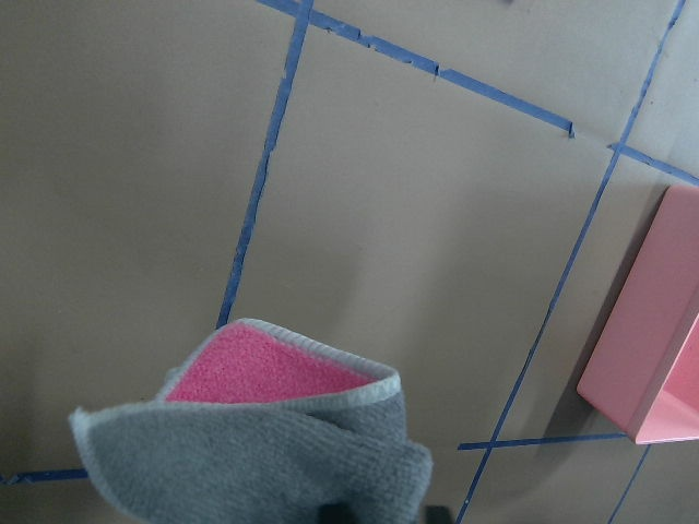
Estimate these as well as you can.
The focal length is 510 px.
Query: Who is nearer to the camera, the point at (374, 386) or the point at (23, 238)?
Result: the point at (374, 386)
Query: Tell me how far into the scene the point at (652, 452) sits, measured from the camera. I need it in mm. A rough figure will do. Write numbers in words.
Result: eight hundred ninety millimetres
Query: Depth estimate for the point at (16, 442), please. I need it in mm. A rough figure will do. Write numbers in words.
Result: three hundred eighty-six millimetres
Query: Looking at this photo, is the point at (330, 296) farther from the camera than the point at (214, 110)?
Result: yep
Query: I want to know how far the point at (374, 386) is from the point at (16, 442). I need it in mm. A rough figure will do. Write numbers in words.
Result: three hundred forty-seven millimetres
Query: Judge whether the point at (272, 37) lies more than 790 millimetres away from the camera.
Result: nope
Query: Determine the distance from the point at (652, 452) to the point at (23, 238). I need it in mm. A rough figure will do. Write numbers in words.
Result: nine hundred ninety-five millimetres
